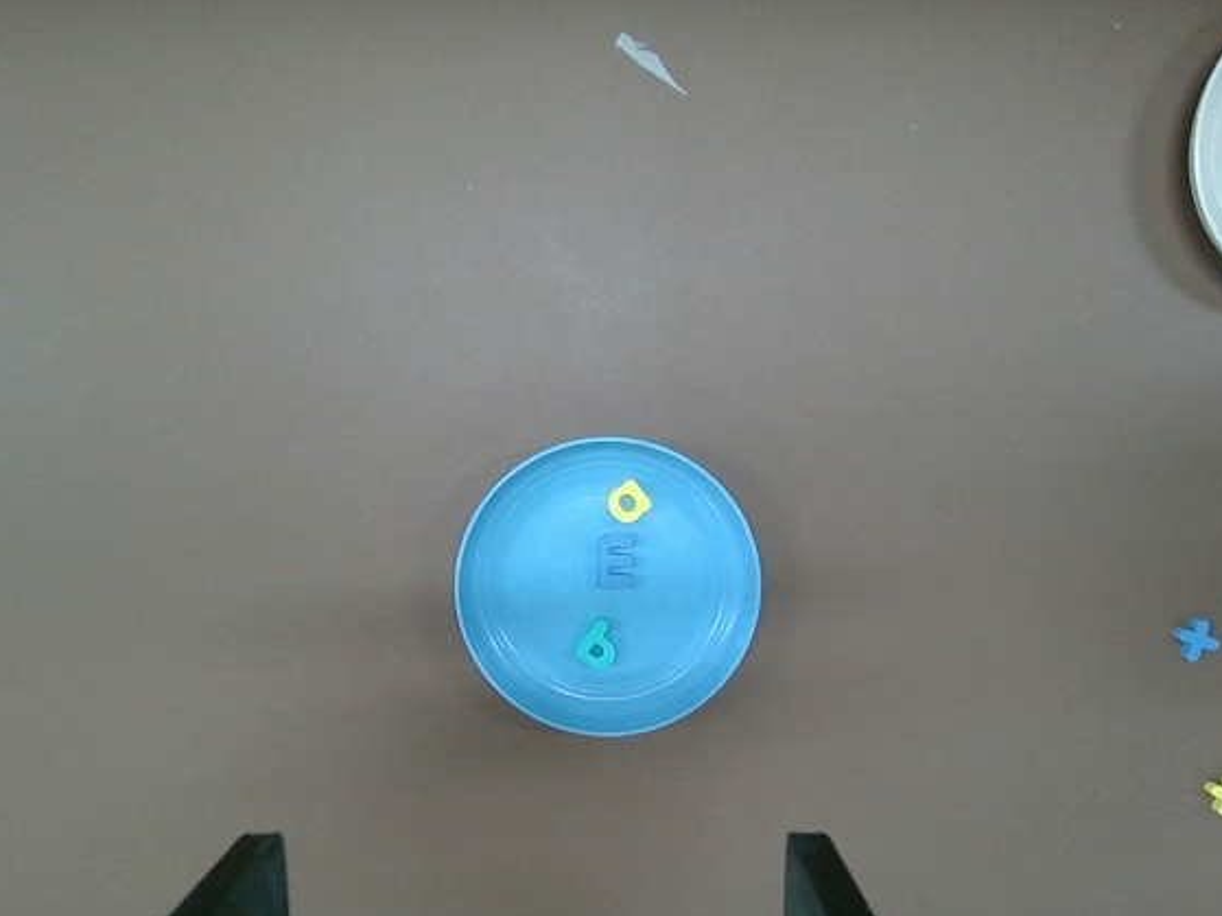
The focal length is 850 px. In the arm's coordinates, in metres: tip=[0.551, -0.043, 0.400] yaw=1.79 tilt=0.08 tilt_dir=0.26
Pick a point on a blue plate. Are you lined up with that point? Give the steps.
Blue plate: at (608, 571)
Spot straight below the gripper: (574, 524)
Gap right in the picture: about 0.023 m
Gap up in the picture: about -0.032 m
Picture right, in the arm's axes = (cos(yaw), sin(yaw)) = (cos(1.79), sin(1.79)) = (-0.217, 0.976)
Picture up, in the arm's axes = (-sin(yaw), cos(yaw)) = (-0.976, -0.217)
Move = gap right * picture right + gap up * picture up = 0.023 * (-0.217, 0.976) + (-0.032) * (-0.976, -0.217) = (0.026, 0.029) m
Goal = tip + move = (0.551, -0.043) + (0.026, 0.029) = (0.577, -0.014) m
Distance to move = sqrt(0.026^2 + 0.029^2) = 0.039 m
Lined up (within 0.02 m)? 0.039 >= 0.02, so no
